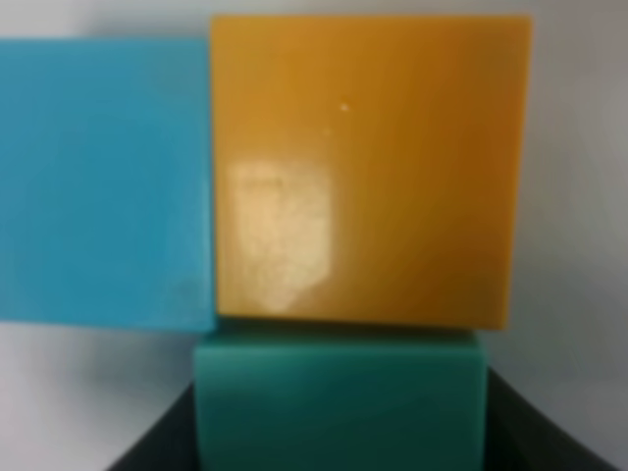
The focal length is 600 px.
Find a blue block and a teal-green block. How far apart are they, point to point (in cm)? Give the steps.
Blue block: pixel (102, 182), depth ≈ 8.1 cm
Teal-green block: pixel (339, 398), depth ≈ 8.3 cm
Gap across the image ≈ 4.4 cm
Depth gap = 8.3 − 8.1 = 0.2 cm
Straight-line distance = √(gap across the image² + depth gap²) = √(4.4² + 0.2²) = 4.4 cm
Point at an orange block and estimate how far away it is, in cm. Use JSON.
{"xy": [363, 168], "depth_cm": 7.6}
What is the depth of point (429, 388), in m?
0.082
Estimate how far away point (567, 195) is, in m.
0.109
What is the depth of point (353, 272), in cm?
7.8
